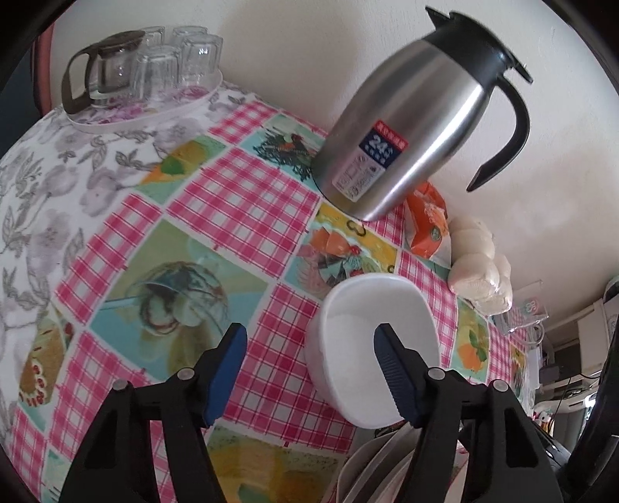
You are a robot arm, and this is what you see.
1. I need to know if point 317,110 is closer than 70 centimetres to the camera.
yes
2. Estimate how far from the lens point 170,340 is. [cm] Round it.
around 15 centimetres
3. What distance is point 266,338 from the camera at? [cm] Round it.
around 18 centimetres
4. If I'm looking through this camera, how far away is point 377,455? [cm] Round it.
around 12 centimetres
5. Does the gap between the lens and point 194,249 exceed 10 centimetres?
yes
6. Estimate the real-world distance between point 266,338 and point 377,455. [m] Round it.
around 0.12 metres
